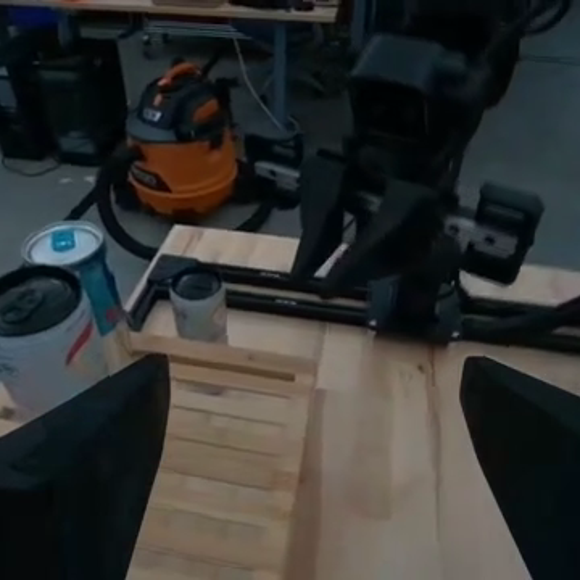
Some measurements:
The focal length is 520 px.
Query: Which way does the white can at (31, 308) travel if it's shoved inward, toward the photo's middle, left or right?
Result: Right.
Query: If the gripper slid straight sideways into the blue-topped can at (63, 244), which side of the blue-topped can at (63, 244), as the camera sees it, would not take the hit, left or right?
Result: Left.
